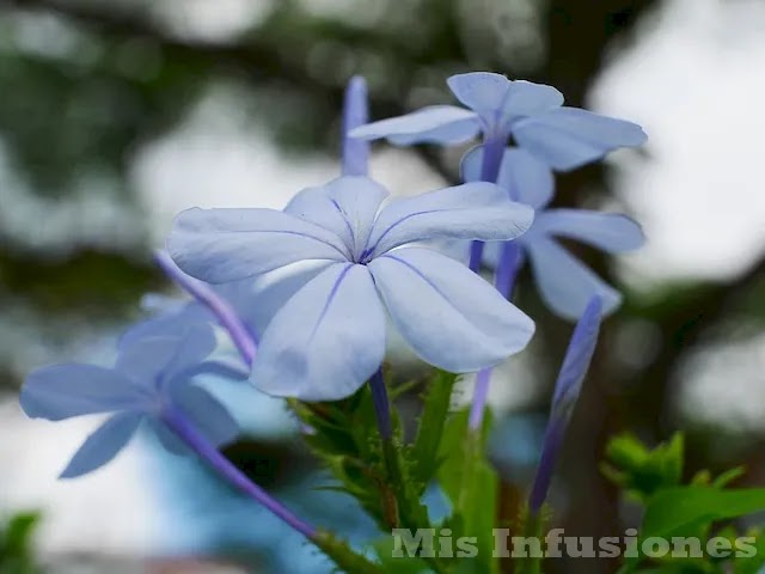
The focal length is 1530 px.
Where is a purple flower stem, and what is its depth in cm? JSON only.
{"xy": [506, 289], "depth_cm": 15.1}
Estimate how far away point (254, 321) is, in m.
0.147
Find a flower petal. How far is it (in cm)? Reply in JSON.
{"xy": [246, 242], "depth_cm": 11.8}
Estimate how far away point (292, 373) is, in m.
0.111
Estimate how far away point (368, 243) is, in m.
0.124
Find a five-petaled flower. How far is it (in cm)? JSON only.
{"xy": [362, 280], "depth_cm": 11.8}
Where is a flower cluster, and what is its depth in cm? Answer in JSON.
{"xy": [366, 284], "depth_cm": 11.7}
